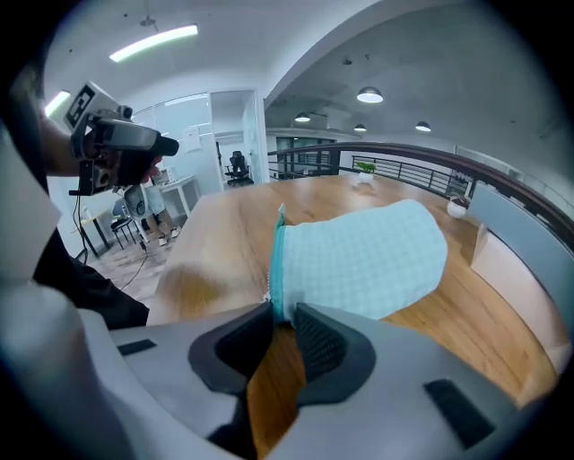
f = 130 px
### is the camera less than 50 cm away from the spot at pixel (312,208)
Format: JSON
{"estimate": true}

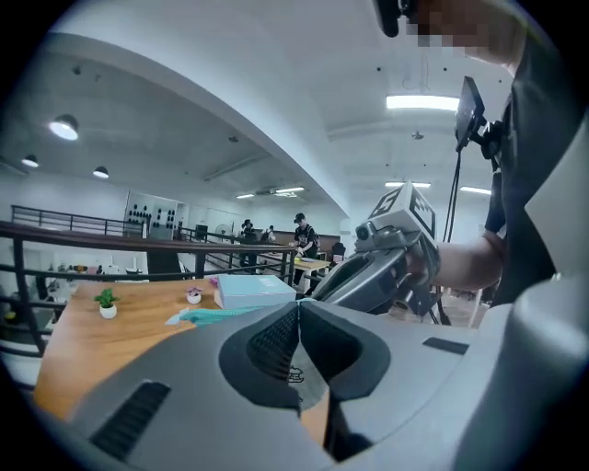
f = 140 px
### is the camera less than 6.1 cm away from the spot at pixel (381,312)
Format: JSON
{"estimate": false}

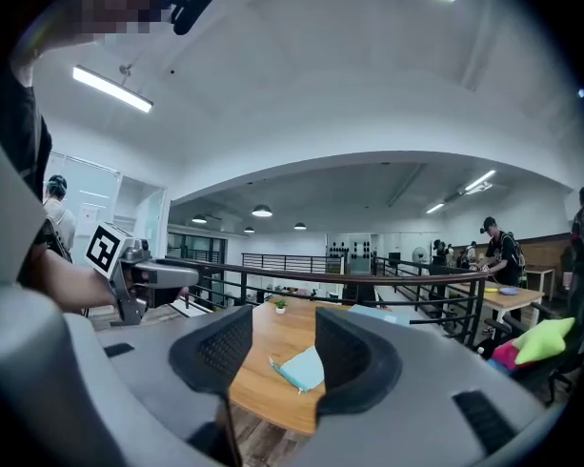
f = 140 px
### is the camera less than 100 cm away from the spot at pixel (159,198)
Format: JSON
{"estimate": false}

